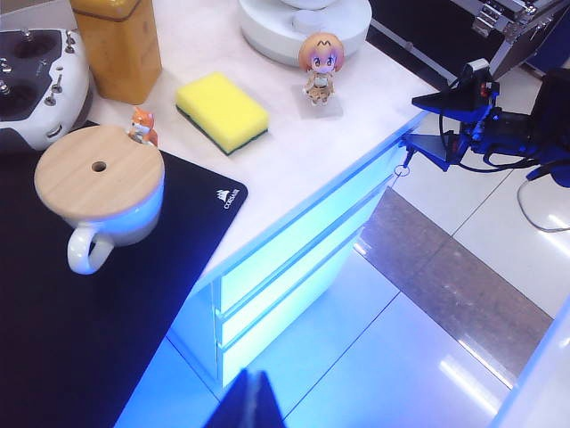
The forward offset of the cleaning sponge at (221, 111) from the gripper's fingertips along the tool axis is 0.419 metres.
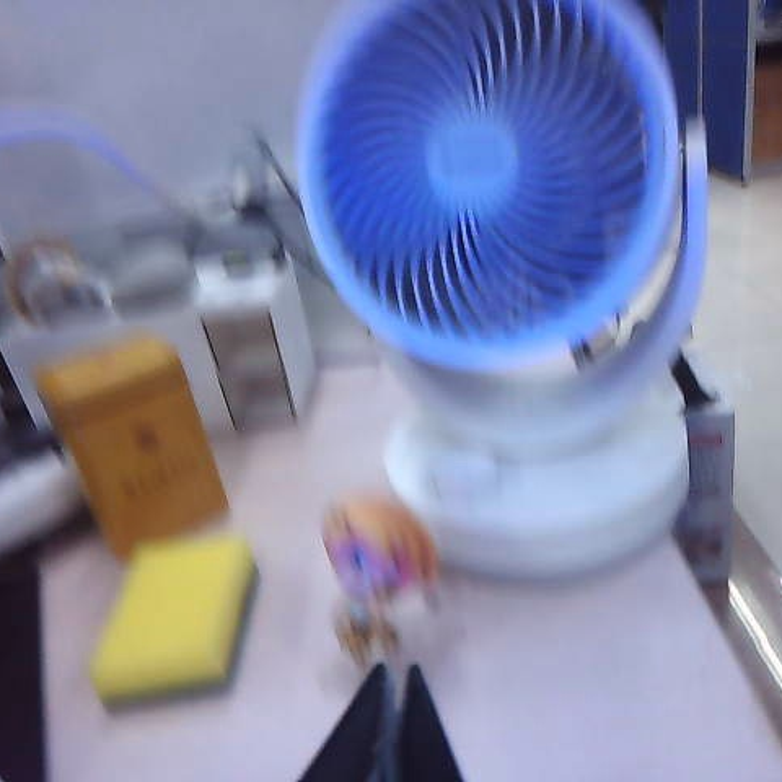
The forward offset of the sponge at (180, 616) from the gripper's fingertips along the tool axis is 0.223 metres.
